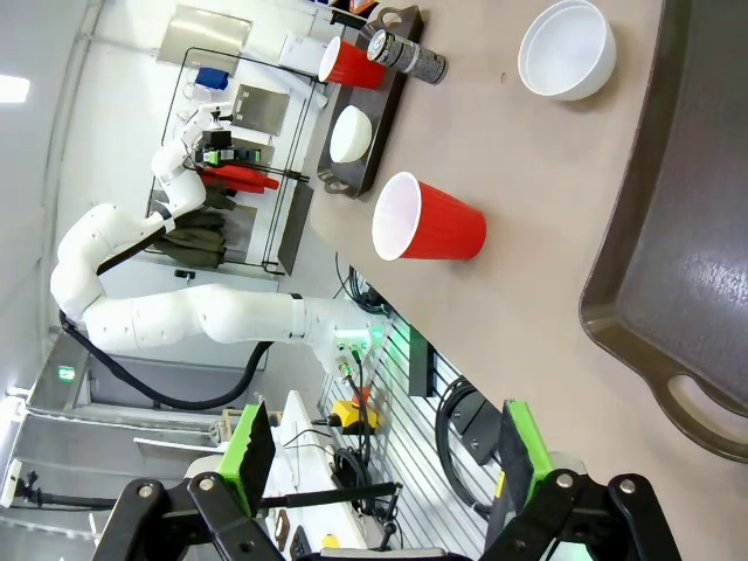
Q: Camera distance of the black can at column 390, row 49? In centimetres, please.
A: ~53.8 centimetres.
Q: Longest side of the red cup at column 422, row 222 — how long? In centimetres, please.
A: ~12.9 centimetres.
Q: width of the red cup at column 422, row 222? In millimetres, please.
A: ~80 millimetres.
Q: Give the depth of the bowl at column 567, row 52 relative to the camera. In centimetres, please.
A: ~37.2 centimetres.
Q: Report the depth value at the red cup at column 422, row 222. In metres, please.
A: ~0.418 metres.
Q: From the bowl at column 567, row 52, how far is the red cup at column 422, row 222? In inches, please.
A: ~9.7 inches.
